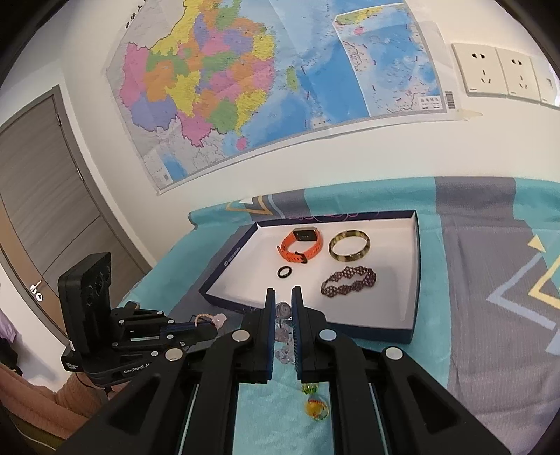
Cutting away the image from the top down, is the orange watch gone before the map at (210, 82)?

No.

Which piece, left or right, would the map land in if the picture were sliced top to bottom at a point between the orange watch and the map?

Left.

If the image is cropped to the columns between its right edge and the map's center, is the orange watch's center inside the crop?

Yes.

